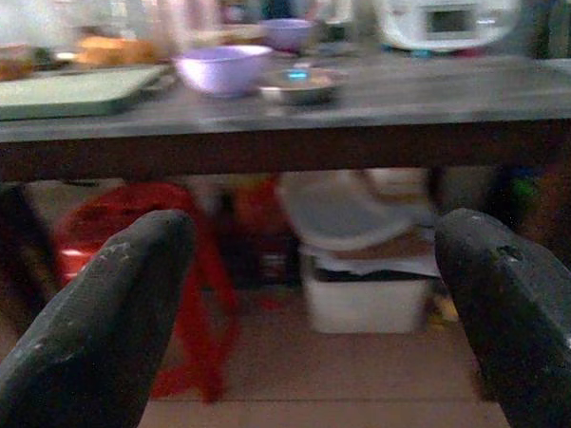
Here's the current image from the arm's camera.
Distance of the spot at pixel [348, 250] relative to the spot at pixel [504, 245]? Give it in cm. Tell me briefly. 87.8 centimetres or so.
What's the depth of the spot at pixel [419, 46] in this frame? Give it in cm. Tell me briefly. Looks like 79.6 centimetres.
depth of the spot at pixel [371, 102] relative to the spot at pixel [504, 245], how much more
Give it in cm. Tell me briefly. Something like 46.6 centimetres.
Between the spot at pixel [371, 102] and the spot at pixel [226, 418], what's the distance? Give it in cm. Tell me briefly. Around 77.5 centimetres.
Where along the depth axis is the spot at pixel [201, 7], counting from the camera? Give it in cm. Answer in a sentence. It's about 72.6 centimetres away.
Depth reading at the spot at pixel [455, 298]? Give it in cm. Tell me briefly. About 9.0 centimetres.
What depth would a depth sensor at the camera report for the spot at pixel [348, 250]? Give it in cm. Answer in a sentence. The depth is 94.4 centimetres.
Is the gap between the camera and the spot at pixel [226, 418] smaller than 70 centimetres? no
